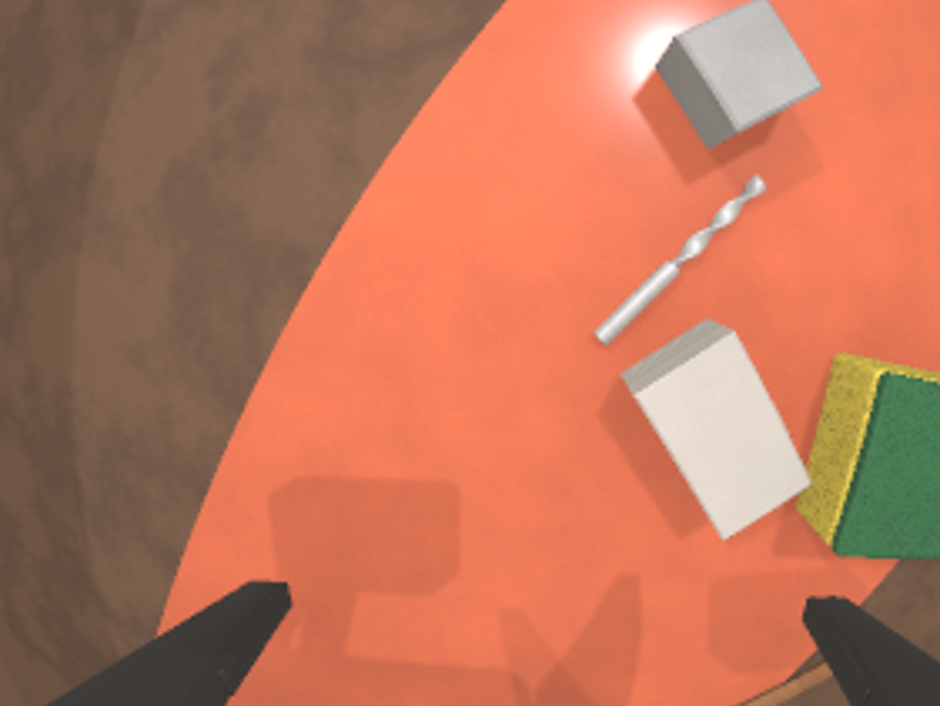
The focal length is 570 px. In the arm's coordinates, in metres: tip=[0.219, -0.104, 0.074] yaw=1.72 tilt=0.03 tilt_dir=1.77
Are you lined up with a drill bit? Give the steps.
Drill bit: pixel (674, 266)
Spot straight below the gripper: (544, 442)
Offset right in the picture: about 0.037 m
Offset up in the picture: about 0.058 m
Picture right, in the arm's axes = (cos(yaw), sin(yaw)) = (cos(1.72), sin(1.72)) = (-0.149, 0.989)
Picture up, in the arm's axes = (-sin(yaw), cos(yaw)) = (-0.989, -0.149)
Move = offset right * picture right + offset up * picture up = 0.037 * (-0.149, 0.989) + 0.058 * (-0.989, -0.149) = (-0.063, 0.028) m
New position = tip + move = (0.219, -0.104) + (-0.063, 0.028) = (0.156, -0.076) m
Distance to move = sqrt((-0.063)^2 + 0.028^2) = 0.069 m
Lined up (within 0.02 m)? 0.069 >= 0.02, so no
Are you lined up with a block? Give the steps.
Block: pixel (717, 426)
Spot straight below the gripper: (544, 442)
Offset right in the picture: about 0.048 m
Offset up in the picture: about 0.015 m
Picture right, in the arm's axes = (cos(yaw), sin(yaw)) = (cos(1.72), sin(1.72)) = (-0.149, 0.989)
Picture up, in the arm's axes = (-sin(yaw), cos(yaw)) = (-0.989, -0.149)
Move = offset right * picture right + offset up * picture up = 0.048 * (-0.149, 0.989) + 0.015 * (-0.989, -0.149) = (-0.022, 0.045) m
New position = tip + move = (0.219, -0.104) + (-0.022, 0.045) = (0.197, -0.059) m
Distance to move = sqrt((-0.022)^2 + 0.045^2) = 0.050 m
Lined up (within 0.02 m)? 0.050 >= 0.02, so no
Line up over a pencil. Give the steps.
Pencil: pixel (754, 704)
Spot straight below the gripper: (544, 442)
Offset right in the picture: about 0.093 m
Offset up in the picture: about -0.118 m
Picture right, in the arm's axes = (cos(yaw), sin(yaw)) = (cos(1.72), sin(1.72)) = (-0.149, 0.989)
Picture up, in the arm's axes = (-sin(yaw), cos(yaw)) = (-0.989, -0.149)
Move = offset right * picture right + offset up * picture up = 0.093 * (-0.149, 0.989) + (-0.118) * (-0.989, -0.149) = (0.103, 0.110) m
New position = tip + move = (0.219, -0.104) + (0.103, 0.110) = (0.322, 0.006) m
Distance to move = sqrt(0.103^2 + 0.110^2) = 0.151 m
Already lined up (within 0.02 m)? 0.151 >= 0.02, so no
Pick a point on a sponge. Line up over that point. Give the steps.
Sponge: pixel (924, 463)
Spot straight below the gripper: (544, 442)
Offset right in the picture: about 0.117 m
Offset up in the picture: about 0.007 m (measured parallel to the ground, though from here the point appears below the landing spot)
Picture right, in the arm's axes = (cos(yaw), sin(yaw)) = (cos(1.72), sin(1.72)) = (-0.149, 0.989)
Picture up, in the arm's axes = (-sin(yaw), cos(yaw)) = (-0.989, -0.149)
Move = offset right * picture right + offset up * picture up = 0.117 * (-0.149, 0.989) + 0.007 * (-0.989, -0.149) = (-0.024, 0.115) m
New position = tip + move = (0.219, -0.104) + (-0.024, 0.115) = (0.195, 0.011) m
Distance to move = sqrt((-0.024)^2 + 0.115^2) = 0.117 m
Already lined up (within 0.02 m)? 0.117 >= 0.02, so no
